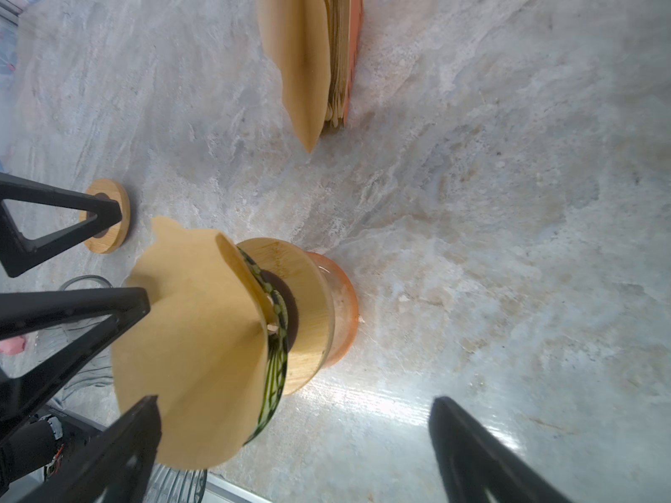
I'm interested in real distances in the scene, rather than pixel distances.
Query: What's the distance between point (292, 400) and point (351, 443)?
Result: Somewhere around 6.6 cm.
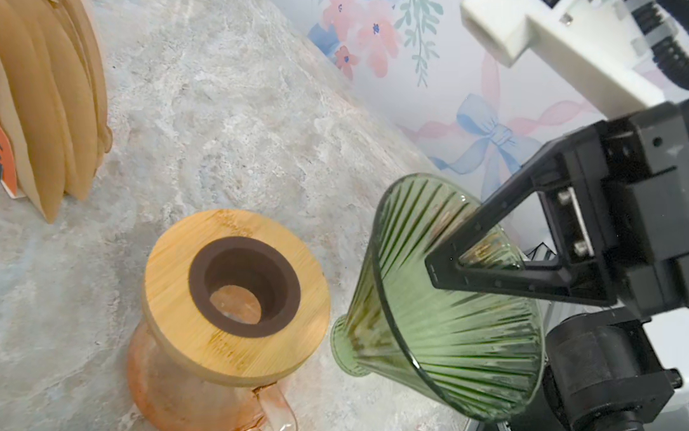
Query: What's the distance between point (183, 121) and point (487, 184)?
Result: Somewhere around 43.1 cm.
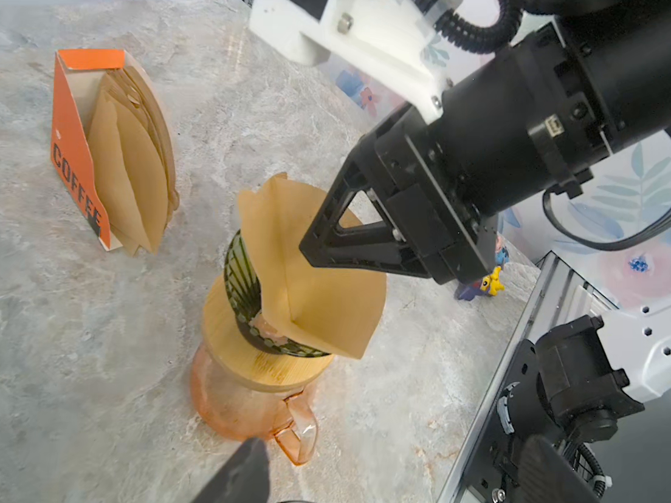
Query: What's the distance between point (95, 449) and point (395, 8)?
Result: Somewhere around 33.6 cm.
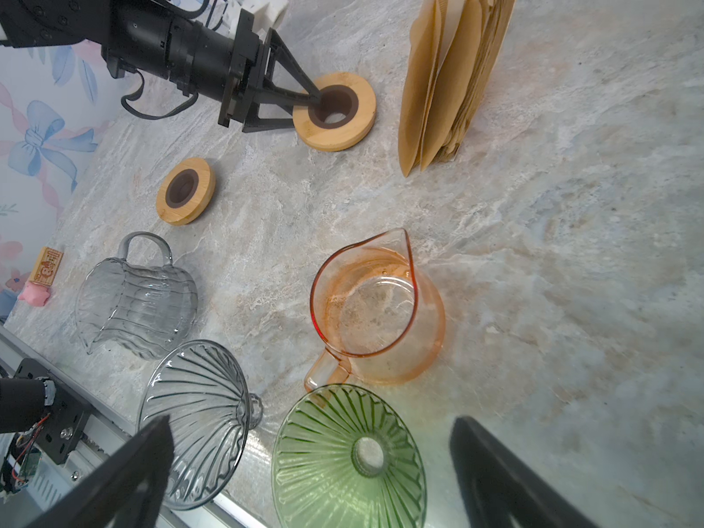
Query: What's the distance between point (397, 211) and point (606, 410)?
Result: Somewhere around 21.0 cm.
